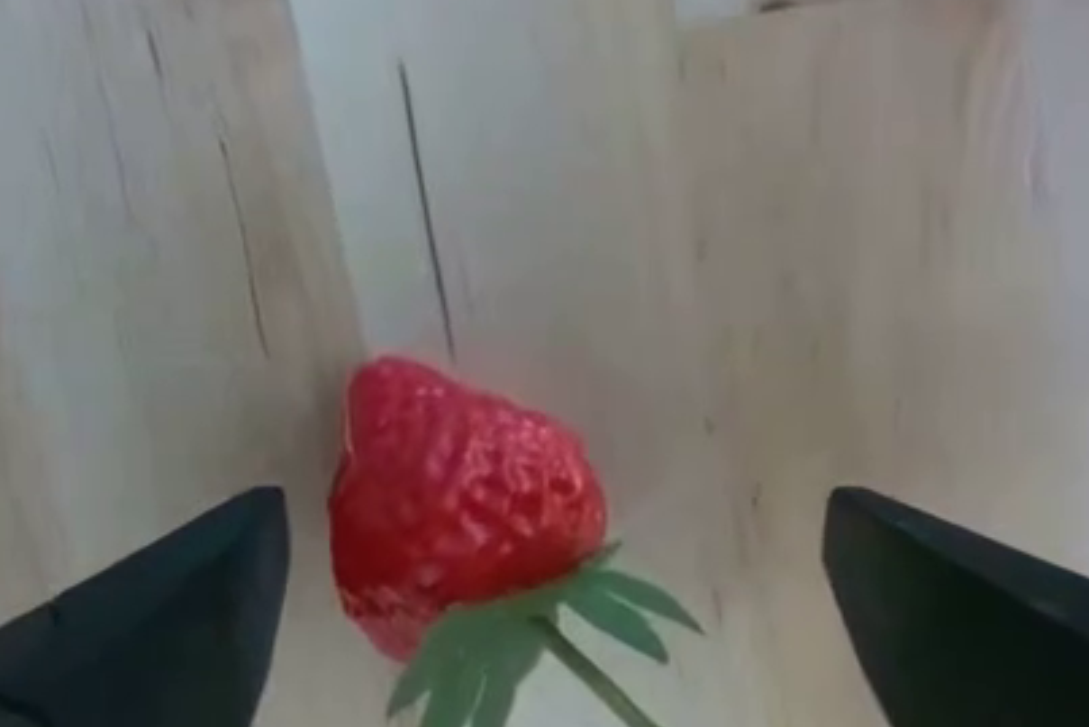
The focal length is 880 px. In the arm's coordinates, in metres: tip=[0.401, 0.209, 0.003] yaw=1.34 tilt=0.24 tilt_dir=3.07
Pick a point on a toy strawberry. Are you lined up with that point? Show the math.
Toy strawberry: pixel (468, 498)
Going straight down, the gripper lands at: (582, 524)
Gap right in the picture ≈ -0.012 m
Gap up in the picture ≈ 0.009 m
Picture right, in the arm's axes = (cos(yaw), sin(yaw)) = (cos(1.34), sin(1.34)) = (0.229, 0.973)
Picture up, in the arm's axes = (-sin(yaw), cos(yaw)) = (-0.973, 0.229)
Move = gap right * picture right + gap up * picture up = -0.012 * (0.229, 0.973) + 0.009 * (-0.973, 0.229) = (-0.012, -0.010) m
Target = tip + move = (0.401, 0.209) + (-0.012, -0.010) = (0.389, 0.199) m
Distance to move = sqrt((-0.012)^2 + (-0.010)^2) = 0.016 m
Lined up (within 0.02 m)? 0.016 < 0.02, so yes
